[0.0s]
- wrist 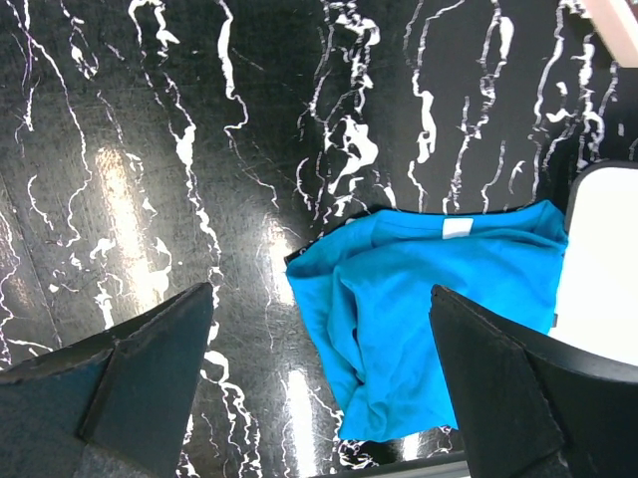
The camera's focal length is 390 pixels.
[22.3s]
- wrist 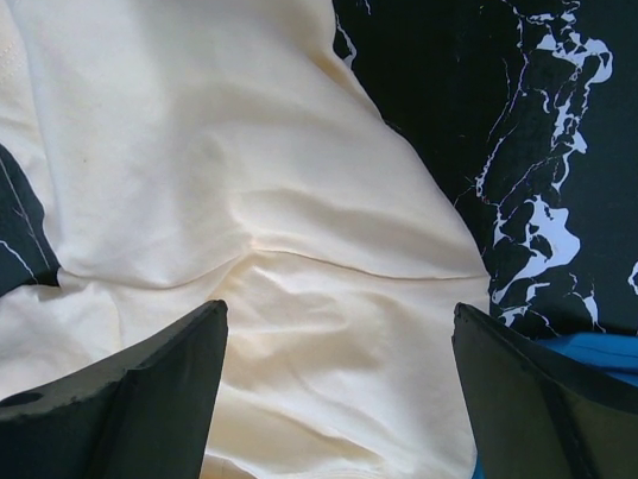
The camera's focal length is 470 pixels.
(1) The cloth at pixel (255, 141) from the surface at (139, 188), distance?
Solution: About 0.05 metres
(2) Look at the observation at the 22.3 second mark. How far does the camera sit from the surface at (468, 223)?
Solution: About 0.21 metres
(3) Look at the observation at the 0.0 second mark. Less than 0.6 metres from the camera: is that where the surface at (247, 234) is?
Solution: Yep
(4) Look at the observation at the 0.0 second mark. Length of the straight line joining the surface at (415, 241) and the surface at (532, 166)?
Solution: About 0.12 metres
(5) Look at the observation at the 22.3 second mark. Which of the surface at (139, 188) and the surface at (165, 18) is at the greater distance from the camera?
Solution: The surface at (139, 188)
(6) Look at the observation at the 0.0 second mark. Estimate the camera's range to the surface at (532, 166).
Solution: About 0.32 metres
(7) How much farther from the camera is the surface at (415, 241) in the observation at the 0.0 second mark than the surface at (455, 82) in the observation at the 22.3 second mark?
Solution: 0.14 metres
